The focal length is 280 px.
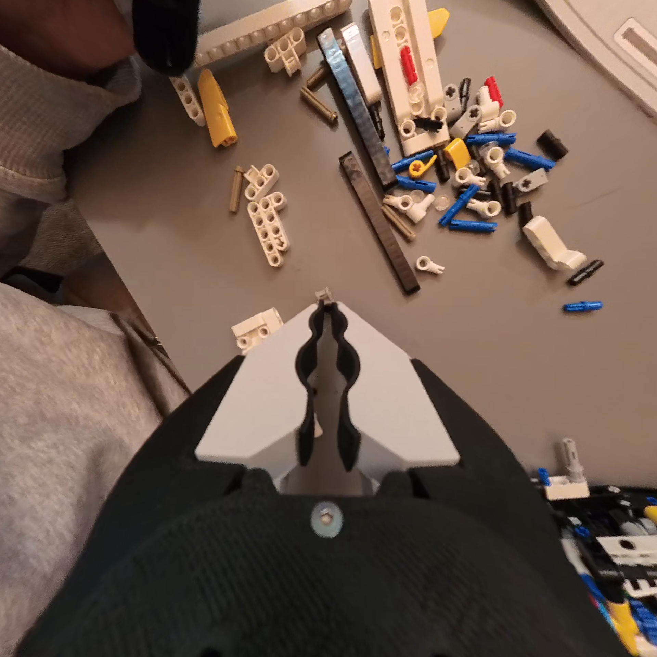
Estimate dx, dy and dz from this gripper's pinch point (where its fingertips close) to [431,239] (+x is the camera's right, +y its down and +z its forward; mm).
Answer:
(60, -37, 7)

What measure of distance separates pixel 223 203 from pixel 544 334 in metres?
0.207

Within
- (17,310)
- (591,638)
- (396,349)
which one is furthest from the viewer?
(17,310)

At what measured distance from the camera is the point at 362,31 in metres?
0.147

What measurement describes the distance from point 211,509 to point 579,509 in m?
0.207

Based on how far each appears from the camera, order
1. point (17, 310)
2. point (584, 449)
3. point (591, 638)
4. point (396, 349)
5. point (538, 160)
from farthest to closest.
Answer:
point (17, 310)
point (584, 449)
point (538, 160)
point (396, 349)
point (591, 638)

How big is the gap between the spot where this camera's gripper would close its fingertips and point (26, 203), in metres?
0.232

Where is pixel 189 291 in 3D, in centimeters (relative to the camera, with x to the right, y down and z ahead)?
(-9.3, -2.5, 18.5)

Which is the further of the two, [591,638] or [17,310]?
[17,310]

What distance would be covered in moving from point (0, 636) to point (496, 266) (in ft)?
0.998

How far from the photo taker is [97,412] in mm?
210

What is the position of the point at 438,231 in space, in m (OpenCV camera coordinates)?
(0.063, -0.056, 0.158)

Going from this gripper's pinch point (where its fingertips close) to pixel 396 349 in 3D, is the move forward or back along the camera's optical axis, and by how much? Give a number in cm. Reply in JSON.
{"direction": "back", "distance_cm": 5.4}

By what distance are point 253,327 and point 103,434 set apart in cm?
15.0

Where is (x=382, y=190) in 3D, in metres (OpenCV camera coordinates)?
(0.031, -0.080, 0.159)

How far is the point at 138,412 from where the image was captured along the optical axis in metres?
0.218

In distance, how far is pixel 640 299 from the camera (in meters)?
0.149

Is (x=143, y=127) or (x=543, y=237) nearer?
(x=543, y=237)

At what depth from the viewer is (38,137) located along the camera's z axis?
0.482ft

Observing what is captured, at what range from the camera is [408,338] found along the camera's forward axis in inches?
6.69

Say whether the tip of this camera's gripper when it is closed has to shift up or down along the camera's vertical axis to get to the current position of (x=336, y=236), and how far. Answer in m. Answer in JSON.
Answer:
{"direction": "up", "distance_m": 0.041}

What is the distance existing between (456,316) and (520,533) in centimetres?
12.8

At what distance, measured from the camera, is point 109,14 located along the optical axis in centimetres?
11.8

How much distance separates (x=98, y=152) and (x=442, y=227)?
223 mm

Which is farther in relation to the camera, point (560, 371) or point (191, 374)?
point (191, 374)

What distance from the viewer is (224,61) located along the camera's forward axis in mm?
160

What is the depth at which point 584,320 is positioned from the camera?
154 millimetres
